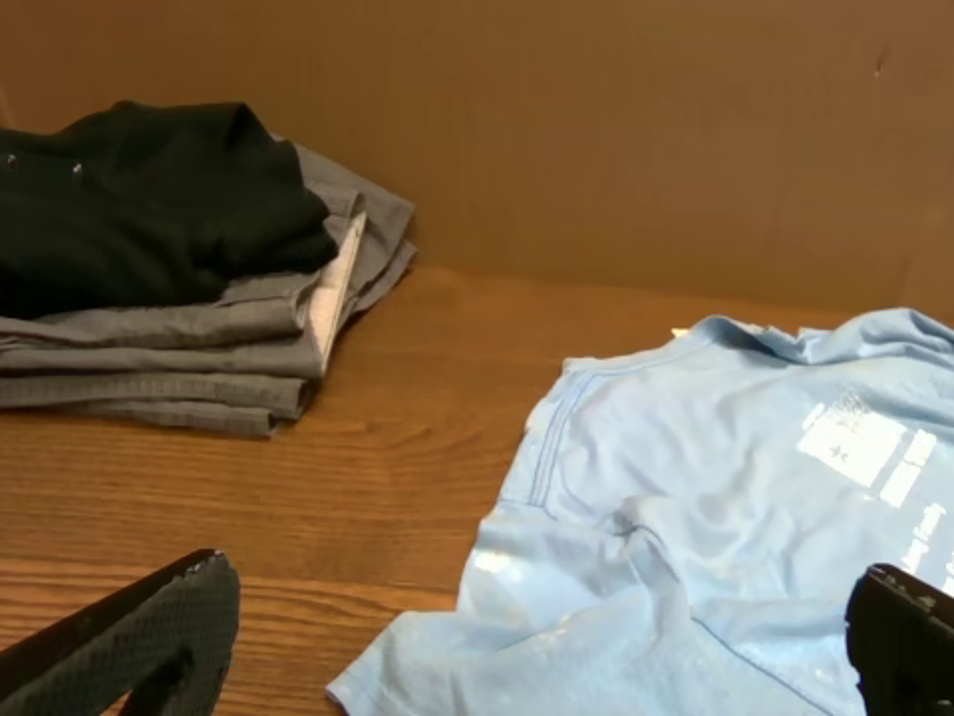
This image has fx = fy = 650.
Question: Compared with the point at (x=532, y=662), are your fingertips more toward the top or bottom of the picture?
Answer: The fingertips are closer to the top edge than the point at (x=532, y=662).

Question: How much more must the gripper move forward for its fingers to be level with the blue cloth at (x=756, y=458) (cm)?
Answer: The blue cloth at (x=756, y=458) is 27.0cm ahead.

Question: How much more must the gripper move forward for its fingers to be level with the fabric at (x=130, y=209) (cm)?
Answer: The fabric at (x=130, y=209) is 31.4cm ahead.

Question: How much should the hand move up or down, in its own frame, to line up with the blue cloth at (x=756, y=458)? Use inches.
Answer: Shift 6.5in down.

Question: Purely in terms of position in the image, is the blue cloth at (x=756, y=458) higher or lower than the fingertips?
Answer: In the image, the blue cloth at (x=756, y=458) appears higher than the fingertips.

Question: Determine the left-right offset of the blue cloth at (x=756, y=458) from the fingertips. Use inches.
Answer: 5.2in to the right.

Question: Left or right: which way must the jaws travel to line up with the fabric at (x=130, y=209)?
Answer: Looks like left.

